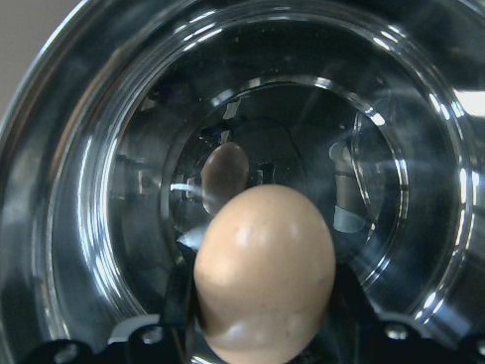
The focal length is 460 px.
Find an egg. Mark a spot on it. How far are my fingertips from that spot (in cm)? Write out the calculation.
Where the fingertips would meet: pixel (259, 292), depth ≈ 16.0 cm
Egg: pixel (266, 259), depth ≈ 13.8 cm
Forward = object depth − fingertip depth = 13.8 − 16.0 = -2.2 cm
Right of the fingertips ≈ 0.0 cm
Down from the fingertips ≈ -1.8 cm
Total distance = √(forward² + right² + down²) = √((-2.2)² + 0.0² + (-1.8)²) = 2.8 cm
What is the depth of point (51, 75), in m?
0.144
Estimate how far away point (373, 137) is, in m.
0.254
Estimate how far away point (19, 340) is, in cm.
15.1
